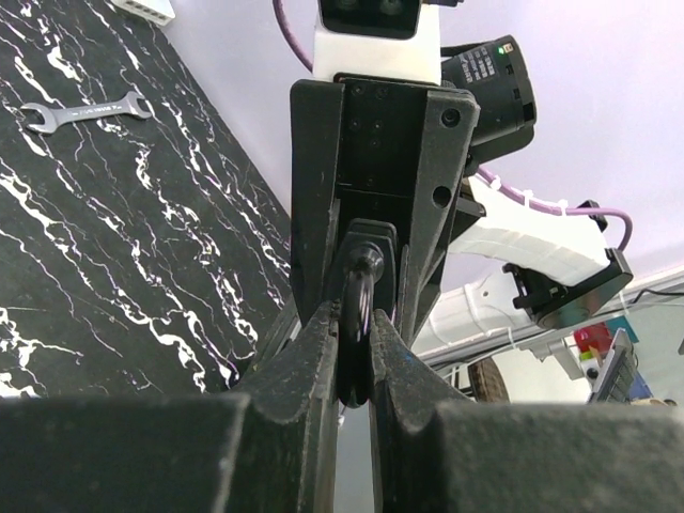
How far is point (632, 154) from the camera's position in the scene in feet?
2.293

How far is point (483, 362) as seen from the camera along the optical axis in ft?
6.341

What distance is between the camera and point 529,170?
2.440 ft

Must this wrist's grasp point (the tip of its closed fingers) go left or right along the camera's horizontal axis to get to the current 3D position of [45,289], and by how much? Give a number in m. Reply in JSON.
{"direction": "left", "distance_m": 0.269}

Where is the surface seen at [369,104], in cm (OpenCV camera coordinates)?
(1.2, -6.6, 20.1)

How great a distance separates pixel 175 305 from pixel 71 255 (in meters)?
0.125

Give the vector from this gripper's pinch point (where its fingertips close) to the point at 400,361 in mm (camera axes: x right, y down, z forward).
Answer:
(8, 3, -54)

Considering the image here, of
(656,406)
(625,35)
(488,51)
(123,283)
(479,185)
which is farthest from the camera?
(625,35)

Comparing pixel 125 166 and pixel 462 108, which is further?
pixel 125 166

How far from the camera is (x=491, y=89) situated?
0.873ft

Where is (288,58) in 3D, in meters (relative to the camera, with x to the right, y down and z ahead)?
(-0.086, -0.319, 0.749)

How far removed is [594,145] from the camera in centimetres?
70.6

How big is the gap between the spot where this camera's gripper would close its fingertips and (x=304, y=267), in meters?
0.048

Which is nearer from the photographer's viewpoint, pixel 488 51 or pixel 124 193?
pixel 488 51

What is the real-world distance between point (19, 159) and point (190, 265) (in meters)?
0.209

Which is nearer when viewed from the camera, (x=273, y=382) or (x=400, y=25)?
(x=273, y=382)

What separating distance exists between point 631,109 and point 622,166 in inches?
3.46

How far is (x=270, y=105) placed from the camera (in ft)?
2.594

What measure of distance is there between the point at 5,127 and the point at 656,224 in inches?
35.34

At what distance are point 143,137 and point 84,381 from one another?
1.066 ft

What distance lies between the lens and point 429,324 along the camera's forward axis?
0.573 meters

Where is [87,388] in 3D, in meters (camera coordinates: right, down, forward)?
(-0.227, 0.118, 0.416)

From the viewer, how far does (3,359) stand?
0.371 meters

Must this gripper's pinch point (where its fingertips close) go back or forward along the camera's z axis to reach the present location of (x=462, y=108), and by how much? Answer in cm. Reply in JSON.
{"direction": "forward", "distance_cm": 3.7}

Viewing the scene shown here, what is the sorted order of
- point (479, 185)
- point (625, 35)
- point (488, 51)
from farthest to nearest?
point (625, 35) → point (479, 185) → point (488, 51)

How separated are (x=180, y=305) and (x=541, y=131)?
58.5cm

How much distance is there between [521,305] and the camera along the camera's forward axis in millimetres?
511
